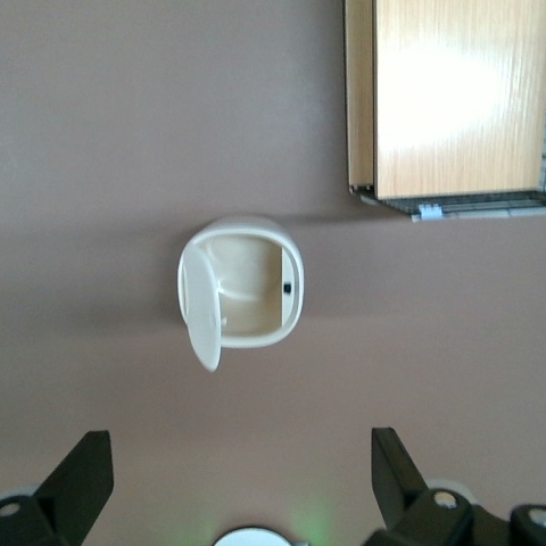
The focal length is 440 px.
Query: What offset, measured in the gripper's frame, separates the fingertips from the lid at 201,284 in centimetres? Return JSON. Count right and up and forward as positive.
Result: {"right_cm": -6.6, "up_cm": 0.3, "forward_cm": 30.5}
